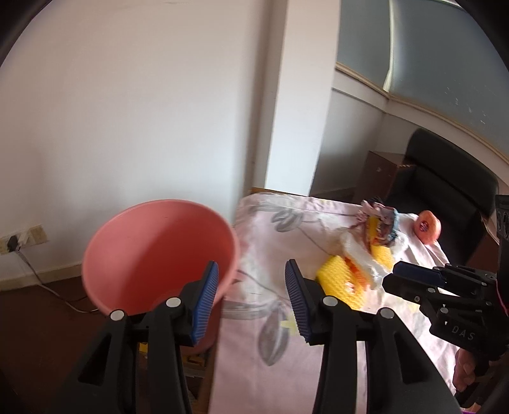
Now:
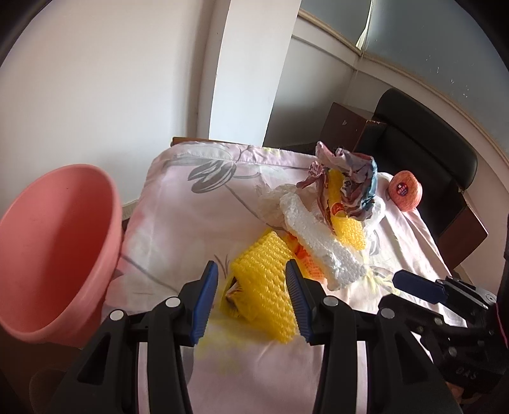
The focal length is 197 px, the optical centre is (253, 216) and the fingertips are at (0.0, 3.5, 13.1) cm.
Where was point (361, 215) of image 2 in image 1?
[389, 244]
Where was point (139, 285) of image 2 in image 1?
[253, 288]
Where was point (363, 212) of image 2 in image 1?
[390, 242]
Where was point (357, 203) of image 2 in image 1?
[386, 236]
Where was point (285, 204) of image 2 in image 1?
[343, 239]
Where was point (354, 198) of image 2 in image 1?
[384, 234]
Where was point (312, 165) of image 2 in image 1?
[358, 214]
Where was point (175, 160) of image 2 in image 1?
[259, 206]
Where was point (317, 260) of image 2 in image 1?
[363, 273]
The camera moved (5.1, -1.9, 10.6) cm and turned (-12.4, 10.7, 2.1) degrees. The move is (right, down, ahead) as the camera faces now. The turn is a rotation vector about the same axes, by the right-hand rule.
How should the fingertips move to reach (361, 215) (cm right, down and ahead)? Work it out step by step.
Same point in image 1: (389, 244)
Lens distortion: too large to triangulate
Depth ≈ 14.7 cm
Right of the camera ≈ 9.1 cm
Down from the camera ≈ 0.0 cm
Offset = (right, down, depth) − fingertips = (9.1, 0.0, 14.7) − (0.0, 3.5, 13.1) = (9.1, -3.5, 1.6) cm
Between the fingers? no
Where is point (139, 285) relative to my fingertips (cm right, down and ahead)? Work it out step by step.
Same point in image 1: (253, 288)
Lens distortion: too large to triangulate
Depth ≈ 13.7 cm
Right of the camera ≈ -9.5 cm
Down from the camera ≈ 5.8 cm
Offset = (right, down, depth) − fingertips = (-9.5, 5.8, 13.7) − (0.0, 3.5, 13.1) = (-9.5, 2.3, 0.6) cm
Between the fingers? no
